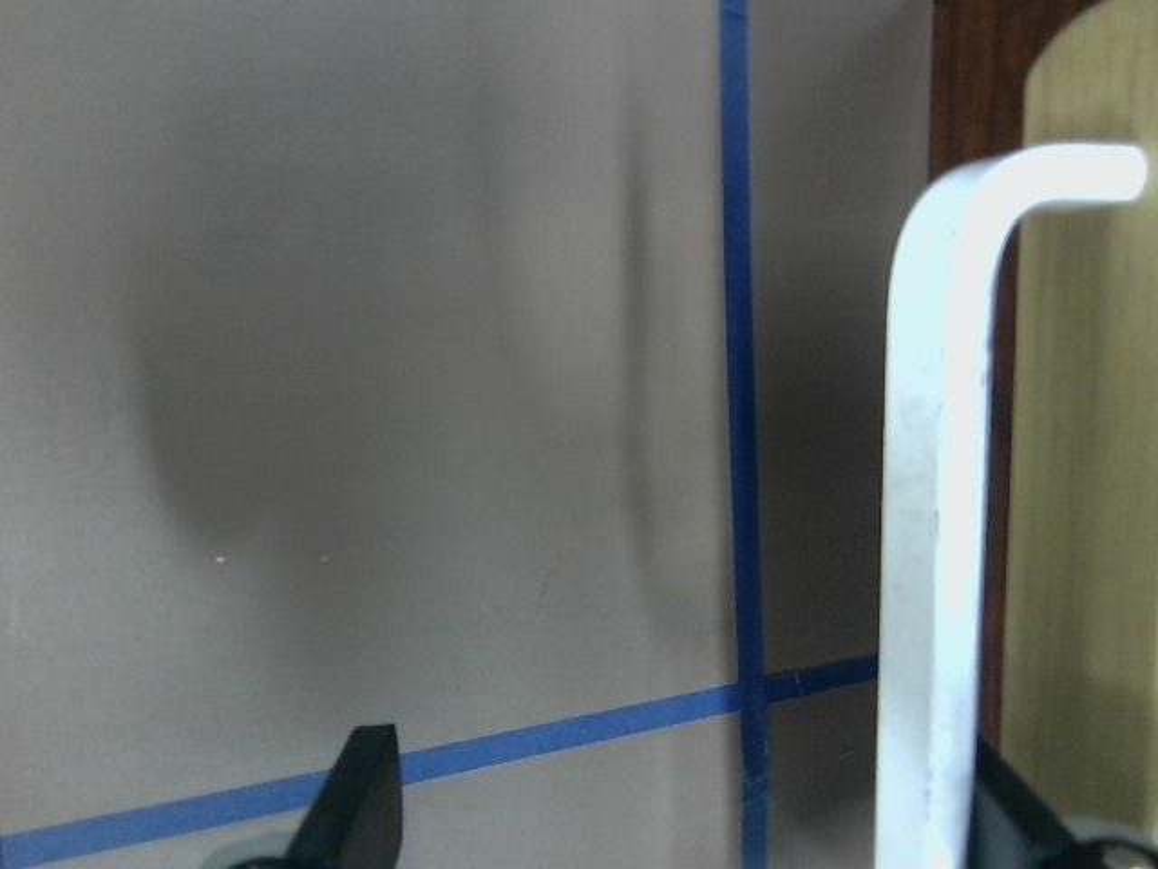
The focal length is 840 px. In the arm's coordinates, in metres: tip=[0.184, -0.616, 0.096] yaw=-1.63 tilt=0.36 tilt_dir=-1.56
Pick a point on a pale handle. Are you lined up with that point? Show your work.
Pale handle: pixel (930, 507)
Spot straight below the gripper: (511, 603)
Offset right in the picture ≈ 0.030 m
Offset up in the picture ≈ 0.049 m
Picture right, in the arm's axes = (cos(yaw), sin(yaw)) = (cos(-1.63), sin(-1.63)) = (-0.059, -0.998)
Picture up, in the arm's axes = (-sin(yaw), cos(yaw)) = (0.998, -0.059)
Move = offset right × picture right + offset up × picture up = 0.030 × (-0.059, -0.998) + 0.049 × (0.998, -0.059) = (0.047, -0.033) m
Target = tip + move = (0.184, -0.616) + (0.047, -0.033) = (0.231, -0.649) m
Distance to move = √(0.047² + (-0.033)²) = 0.057 m
Lined up (within 0.02 m)? 0.057 ≥ 0.02, so no
